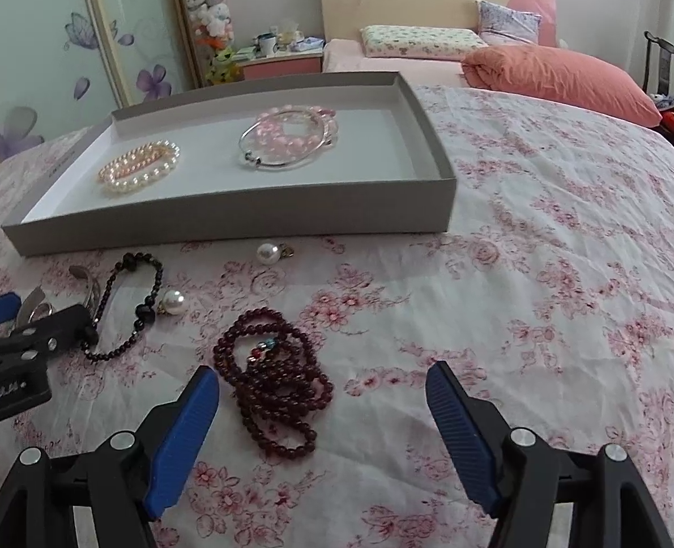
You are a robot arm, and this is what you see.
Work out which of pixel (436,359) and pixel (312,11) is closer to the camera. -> pixel (436,359)
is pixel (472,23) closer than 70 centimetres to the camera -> nope
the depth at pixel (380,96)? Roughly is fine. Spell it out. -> thirty-one centimetres
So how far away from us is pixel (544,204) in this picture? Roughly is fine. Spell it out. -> twenty centimetres
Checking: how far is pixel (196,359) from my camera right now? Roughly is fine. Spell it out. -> fourteen centimetres
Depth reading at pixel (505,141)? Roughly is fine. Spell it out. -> twenty-six centimetres
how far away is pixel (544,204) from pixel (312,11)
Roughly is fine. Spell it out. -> two hundred thirteen centimetres
